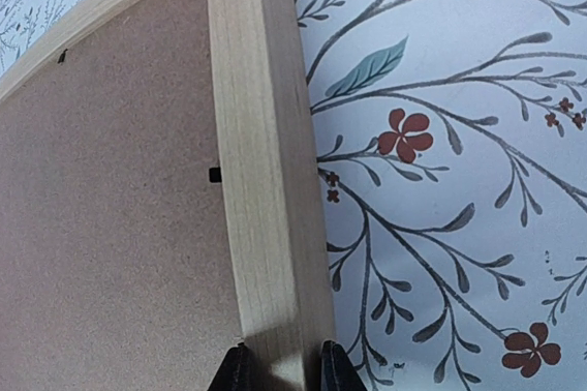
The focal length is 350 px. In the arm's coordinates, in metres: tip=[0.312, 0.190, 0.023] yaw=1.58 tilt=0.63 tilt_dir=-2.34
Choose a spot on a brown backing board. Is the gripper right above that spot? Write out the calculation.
Brown backing board: pixel (95, 265)
Where the gripper would land: (287, 362)
Error right in the picture: about -0.109 m
Error up in the picture: about 0.012 m
Picture right, in the arm's axes = (cos(yaw), sin(yaw)) = (cos(1.58), sin(1.58)) = (-0.009, 1.000)
Picture up, in the arm's axes = (-sin(yaw), cos(yaw)) = (-1.000, -0.009)
Move = error right * picture right + error up * picture up = -0.109 * (-0.009, 1.000) + 0.012 * (-1.000, -0.009) = (-0.011, -0.109) m
Goal = tip + move = (0.312, 0.190) + (-0.011, -0.109) = (0.301, 0.081) m
Length of the move = sqrt((-0.011)^2 + (-0.109)^2) = 0.110 m
Lined up (within 0.02 m)? 0.110 >= 0.02, so no
